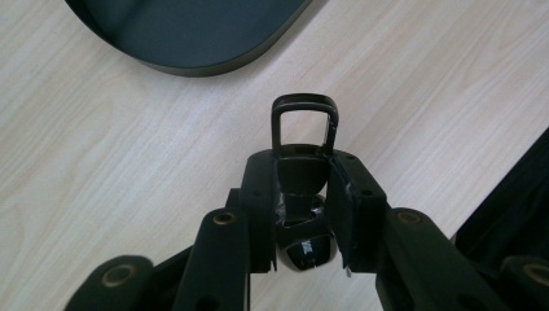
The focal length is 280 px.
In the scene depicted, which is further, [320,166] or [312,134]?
[312,134]

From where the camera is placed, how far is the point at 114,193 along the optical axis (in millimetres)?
193

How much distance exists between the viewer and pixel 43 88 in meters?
0.184

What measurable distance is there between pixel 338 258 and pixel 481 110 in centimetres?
15.3

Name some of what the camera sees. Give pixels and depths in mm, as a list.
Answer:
- black key fob (301, 178): 92 mm

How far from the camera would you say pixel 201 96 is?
0.631 ft

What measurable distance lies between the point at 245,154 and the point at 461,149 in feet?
0.529

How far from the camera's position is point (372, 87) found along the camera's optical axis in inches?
7.92

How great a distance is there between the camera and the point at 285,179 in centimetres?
9.2

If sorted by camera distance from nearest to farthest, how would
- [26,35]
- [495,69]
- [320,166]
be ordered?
[320,166] < [26,35] < [495,69]

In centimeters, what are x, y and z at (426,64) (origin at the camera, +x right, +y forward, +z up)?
(11.0, 20.3, 6.7)

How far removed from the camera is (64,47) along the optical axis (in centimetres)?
18.3

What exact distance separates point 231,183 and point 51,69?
0.140 meters

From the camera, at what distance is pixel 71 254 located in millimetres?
194

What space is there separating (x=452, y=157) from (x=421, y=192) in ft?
0.115

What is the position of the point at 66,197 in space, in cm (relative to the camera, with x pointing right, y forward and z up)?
(-14.2, 19.1, -2.9)

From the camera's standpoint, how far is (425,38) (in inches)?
7.93

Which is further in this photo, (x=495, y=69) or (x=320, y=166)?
(x=495, y=69)
